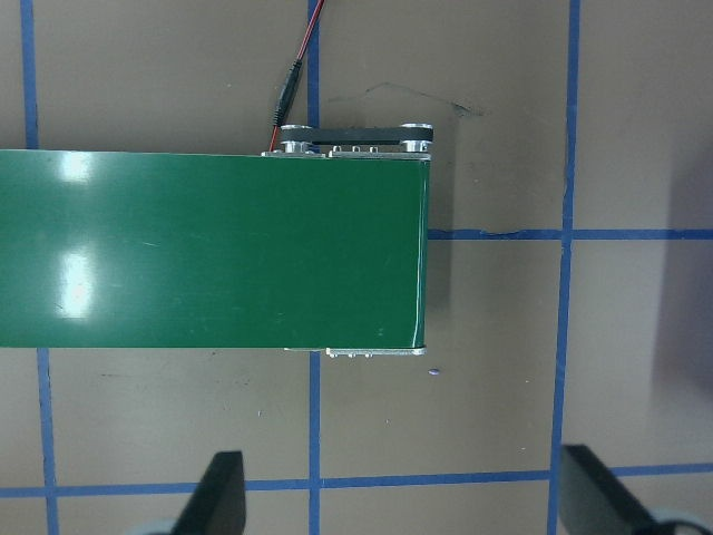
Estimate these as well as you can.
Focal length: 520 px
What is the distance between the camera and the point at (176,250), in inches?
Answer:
15.4 in
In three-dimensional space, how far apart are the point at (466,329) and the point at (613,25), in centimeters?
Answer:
30.9 cm
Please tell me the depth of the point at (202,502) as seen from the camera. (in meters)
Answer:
0.117 m
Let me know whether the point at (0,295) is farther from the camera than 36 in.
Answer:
No
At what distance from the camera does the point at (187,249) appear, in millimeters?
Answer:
390 mm
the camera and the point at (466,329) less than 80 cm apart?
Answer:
Yes
